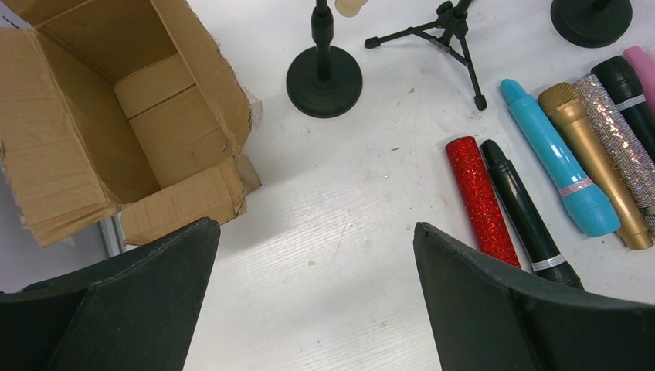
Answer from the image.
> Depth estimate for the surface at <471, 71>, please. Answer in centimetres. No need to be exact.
~45 cm
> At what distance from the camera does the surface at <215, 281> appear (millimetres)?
~440 mm
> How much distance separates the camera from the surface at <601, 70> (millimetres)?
~447 mm
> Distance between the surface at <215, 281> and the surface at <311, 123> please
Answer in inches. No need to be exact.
~10 in
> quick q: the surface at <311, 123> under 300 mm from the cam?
No
